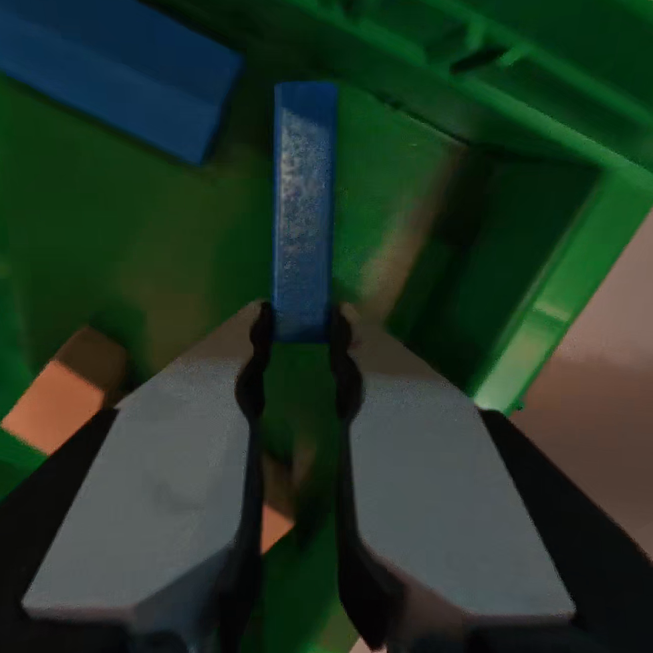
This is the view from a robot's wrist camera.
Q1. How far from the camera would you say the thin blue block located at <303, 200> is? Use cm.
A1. 12.9 cm.

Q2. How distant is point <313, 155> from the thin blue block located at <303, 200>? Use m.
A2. 0.010 m.

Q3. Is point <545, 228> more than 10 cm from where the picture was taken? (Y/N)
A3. Y.

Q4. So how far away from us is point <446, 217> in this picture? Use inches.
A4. 6.8 in.

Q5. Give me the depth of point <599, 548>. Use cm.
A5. 7.1 cm.

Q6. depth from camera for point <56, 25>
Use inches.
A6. 5.2 in.

